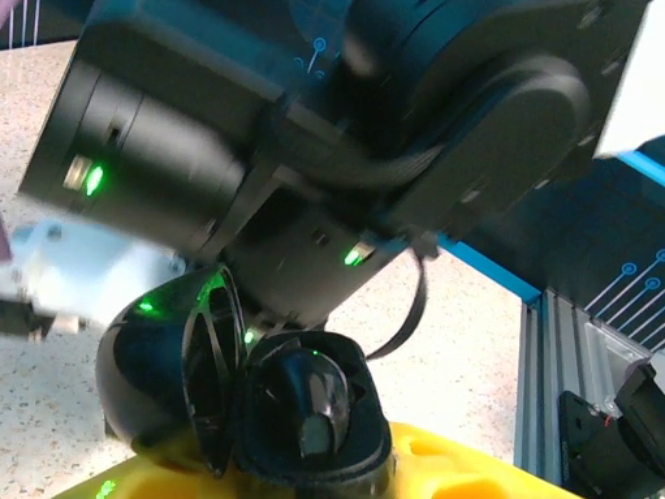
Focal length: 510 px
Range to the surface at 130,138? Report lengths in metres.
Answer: 0.129 m
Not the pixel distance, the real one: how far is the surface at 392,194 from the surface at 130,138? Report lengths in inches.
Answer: 2.8 in
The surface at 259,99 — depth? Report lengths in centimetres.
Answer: 13.6 cm
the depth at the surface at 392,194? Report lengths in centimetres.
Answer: 14.3 cm
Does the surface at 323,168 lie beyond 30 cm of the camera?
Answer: No
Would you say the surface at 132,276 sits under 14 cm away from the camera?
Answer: No
